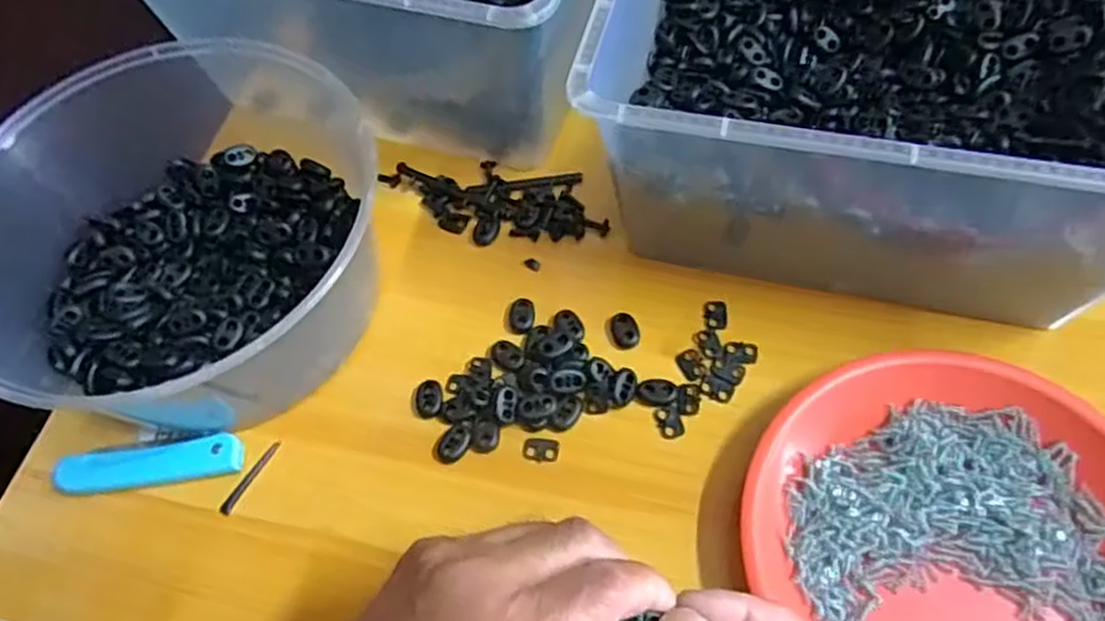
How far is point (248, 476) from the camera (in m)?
0.403
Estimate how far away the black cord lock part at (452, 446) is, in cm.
40.5
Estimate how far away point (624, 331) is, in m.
0.429
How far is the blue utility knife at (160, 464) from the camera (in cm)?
40.7
